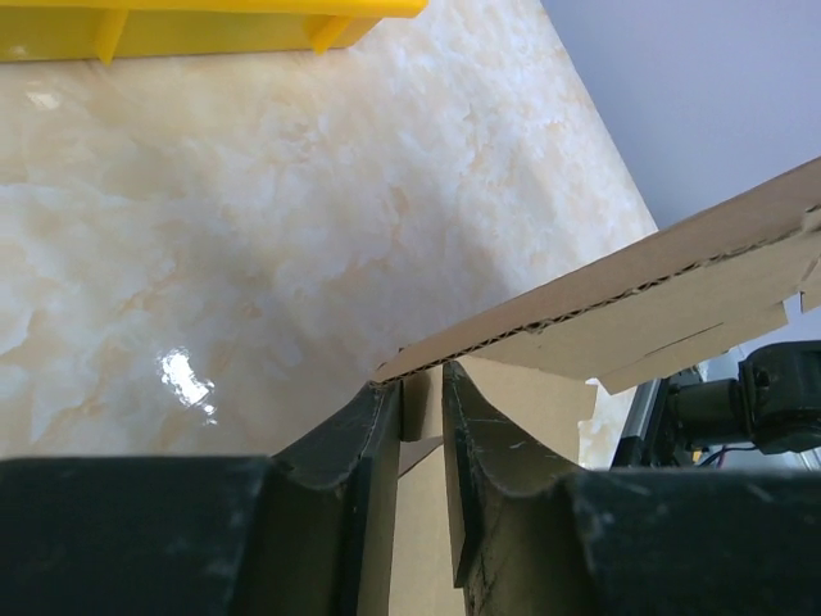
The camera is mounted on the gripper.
Along the approach direction, how far is the yellow tray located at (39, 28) past the fingertips, in millimeters? Reply in plain English. Estimated 107 millimeters.
Relative to my gripper, is the yellow tray on the left or the right? Reply in plain English. That's left.
